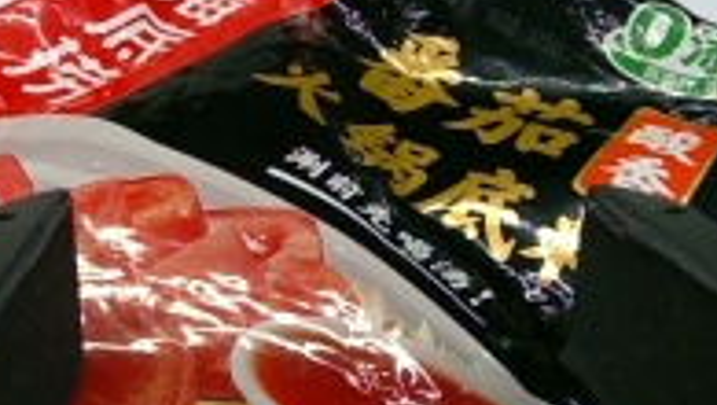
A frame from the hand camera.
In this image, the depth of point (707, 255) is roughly 0.08 m.
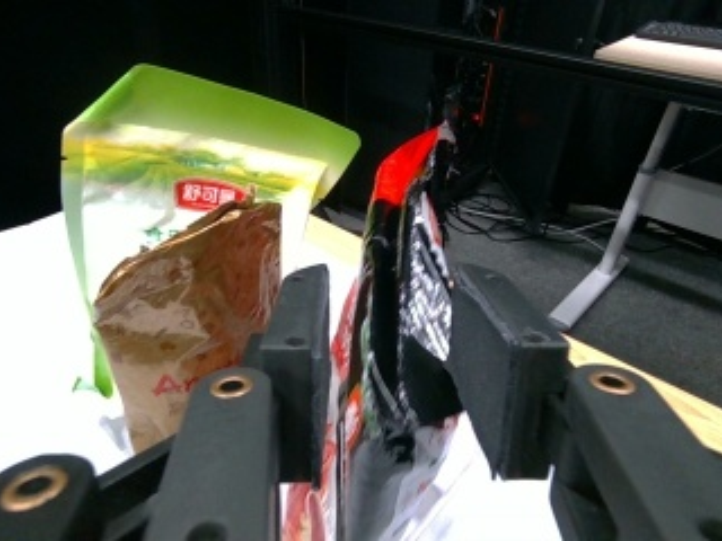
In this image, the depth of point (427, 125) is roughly 1.60 m.
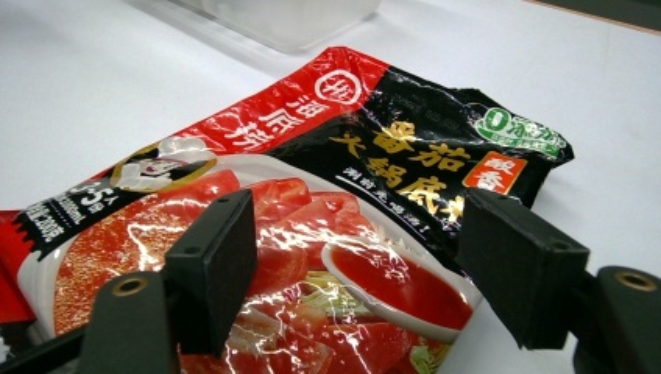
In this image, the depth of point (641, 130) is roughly 0.22 m.
